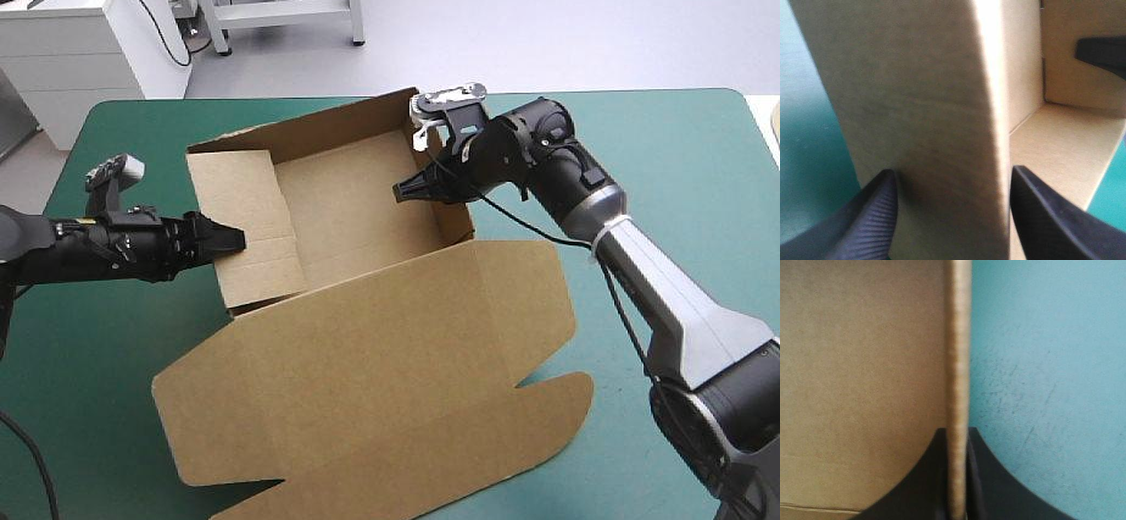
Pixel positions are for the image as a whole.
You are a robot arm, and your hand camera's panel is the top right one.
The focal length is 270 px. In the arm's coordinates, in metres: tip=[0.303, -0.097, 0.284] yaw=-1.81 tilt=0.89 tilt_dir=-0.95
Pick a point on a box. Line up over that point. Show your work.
Box: pixel (920, 97)
Spot straight below the gripper: (824, 191)
Gap right in the image ≈ -0.032 m (measured parallel to the ground, though from here the point appears right of the landing spot)
Gap up in the image ≈ 0.029 m
Image right, in the arm's axes = (cos(yaw), sin(yaw)) = (cos(-1.81), sin(-1.81)) = (-0.237, -0.972)
Image up, in the arm's axes = (-sin(yaw), cos(yaw)) = (0.972, -0.237)
Move = gap right × image right + gap up × image up = -0.032 × (-0.237, -0.972) + 0.029 × (0.972, -0.237) = (0.036, 0.024) m
New position = tip + move = (0.303, -0.097) + (0.036, 0.024) = (0.339, -0.073) m
Length of the move = √(0.036² + 0.024²) = 0.043 m
Lined up to begin with (within 0.02 m)? 0.043 ≥ 0.02, so no
